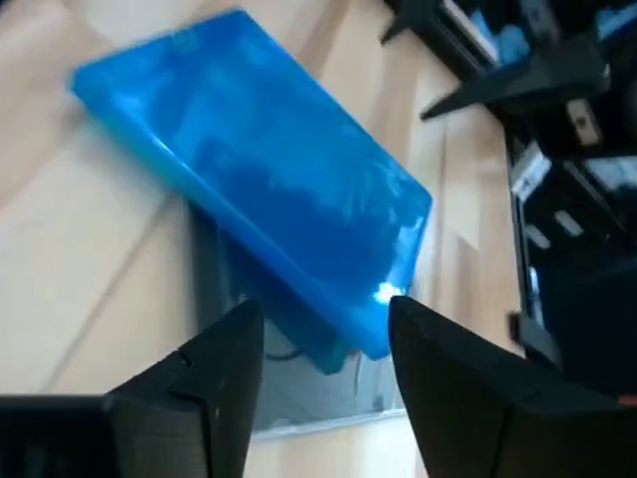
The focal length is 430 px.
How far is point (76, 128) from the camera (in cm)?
17.6
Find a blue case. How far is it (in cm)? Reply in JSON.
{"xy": [203, 97], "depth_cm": 19.2}
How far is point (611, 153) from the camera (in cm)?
22.1
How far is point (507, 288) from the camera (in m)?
0.342
